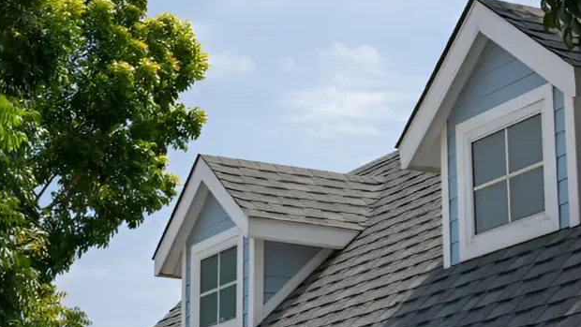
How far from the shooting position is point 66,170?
19.0m

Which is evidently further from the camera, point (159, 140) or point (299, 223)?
point (159, 140)

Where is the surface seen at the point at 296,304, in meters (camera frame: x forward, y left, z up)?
(11.22, -0.06, -1.46)

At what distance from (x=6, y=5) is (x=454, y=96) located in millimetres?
6601

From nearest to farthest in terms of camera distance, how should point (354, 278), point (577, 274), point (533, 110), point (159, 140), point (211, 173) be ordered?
point (577, 274) → point (533, 110) → point (354, 278) → point (211, 173) → point (159, 140)

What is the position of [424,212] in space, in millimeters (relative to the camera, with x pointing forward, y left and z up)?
(11124, -1368, -499)

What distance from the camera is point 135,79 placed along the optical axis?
64.1 feet

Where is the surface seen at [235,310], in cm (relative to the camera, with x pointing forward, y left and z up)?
(1199, 60, -162)

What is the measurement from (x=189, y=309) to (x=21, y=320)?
2.14 m

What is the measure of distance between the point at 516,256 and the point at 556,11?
271cm

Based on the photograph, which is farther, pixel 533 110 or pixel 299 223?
pixel 299 223

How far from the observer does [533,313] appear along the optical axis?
7218 millimetres

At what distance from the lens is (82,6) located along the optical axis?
17684 millimetres

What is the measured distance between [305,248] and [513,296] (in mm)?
4563

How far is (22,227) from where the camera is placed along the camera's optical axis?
1318 cm

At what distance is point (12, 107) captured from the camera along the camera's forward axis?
411 inches

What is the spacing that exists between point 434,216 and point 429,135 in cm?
130

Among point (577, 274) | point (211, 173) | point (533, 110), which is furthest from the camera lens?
point (211, 173)

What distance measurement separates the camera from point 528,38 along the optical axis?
28.1 feet

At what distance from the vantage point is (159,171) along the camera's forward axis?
2040 centimetres

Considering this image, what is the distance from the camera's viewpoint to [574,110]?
26.7ft

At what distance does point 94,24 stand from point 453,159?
446 inches

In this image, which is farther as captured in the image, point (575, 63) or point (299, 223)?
point (299, 223)
